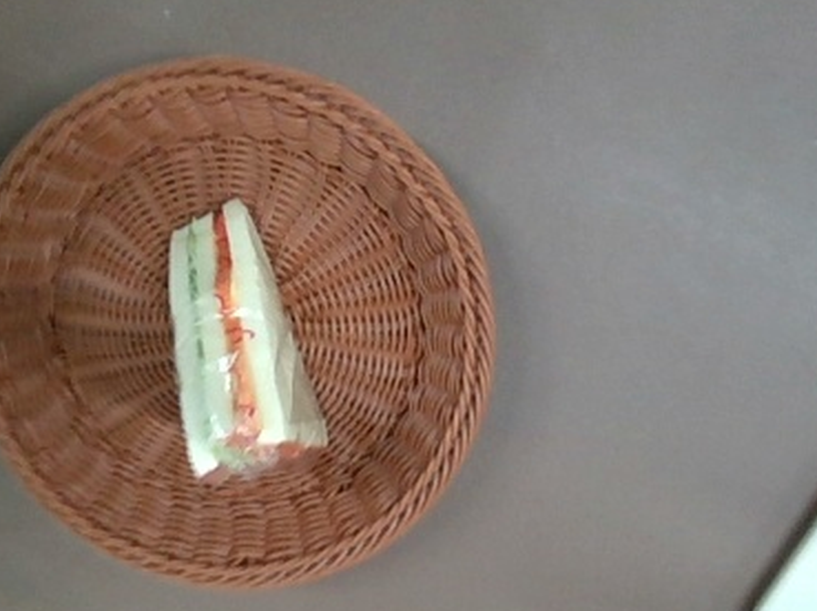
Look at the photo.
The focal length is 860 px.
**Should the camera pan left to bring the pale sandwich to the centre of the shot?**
yes

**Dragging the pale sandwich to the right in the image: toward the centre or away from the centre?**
toward the centre

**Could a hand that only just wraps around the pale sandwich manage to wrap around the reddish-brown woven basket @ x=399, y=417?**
no

